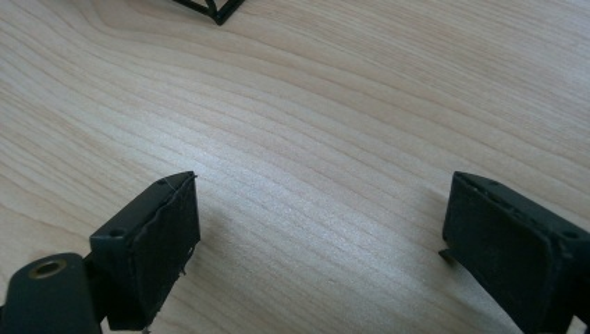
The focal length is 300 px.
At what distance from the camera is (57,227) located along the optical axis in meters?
0.110

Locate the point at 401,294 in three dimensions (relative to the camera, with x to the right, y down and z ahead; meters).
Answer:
(0.033, 0.039, 0.092)

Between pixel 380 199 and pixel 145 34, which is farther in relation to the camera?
pixel 145 34

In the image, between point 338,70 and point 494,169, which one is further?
point 338,70

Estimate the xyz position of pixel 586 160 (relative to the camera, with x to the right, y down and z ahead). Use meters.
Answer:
(0.103, -0.002, 0.106)

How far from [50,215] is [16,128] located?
0.048 metres

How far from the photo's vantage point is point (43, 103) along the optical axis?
0.132 meters

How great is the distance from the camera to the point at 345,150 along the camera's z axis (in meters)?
0.113

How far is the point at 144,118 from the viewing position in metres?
0.125

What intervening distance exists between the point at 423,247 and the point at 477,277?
0.076 ft

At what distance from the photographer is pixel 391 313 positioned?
0.090m

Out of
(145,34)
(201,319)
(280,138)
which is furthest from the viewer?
(145,34)

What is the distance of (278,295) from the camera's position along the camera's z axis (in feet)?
0.310

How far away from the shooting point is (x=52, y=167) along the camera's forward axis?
0.120 meters

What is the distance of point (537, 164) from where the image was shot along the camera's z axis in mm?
107

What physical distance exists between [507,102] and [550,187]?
36 mm

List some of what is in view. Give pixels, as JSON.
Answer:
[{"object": "wire stand", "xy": [212, 7]}]

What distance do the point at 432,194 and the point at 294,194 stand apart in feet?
0.157
